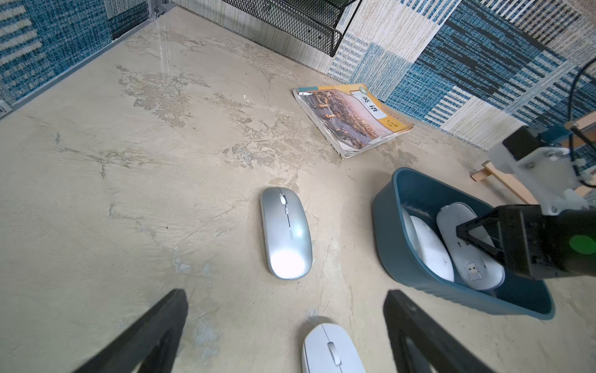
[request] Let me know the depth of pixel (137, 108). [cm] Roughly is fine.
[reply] 29 cm
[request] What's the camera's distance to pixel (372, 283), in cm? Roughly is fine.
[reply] 27 cm
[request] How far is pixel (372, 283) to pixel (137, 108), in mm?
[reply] 383 mm
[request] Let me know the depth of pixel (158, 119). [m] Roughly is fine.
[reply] 0.29 m
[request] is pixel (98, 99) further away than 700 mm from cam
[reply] No
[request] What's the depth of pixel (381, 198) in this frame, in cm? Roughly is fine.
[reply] 31 cm
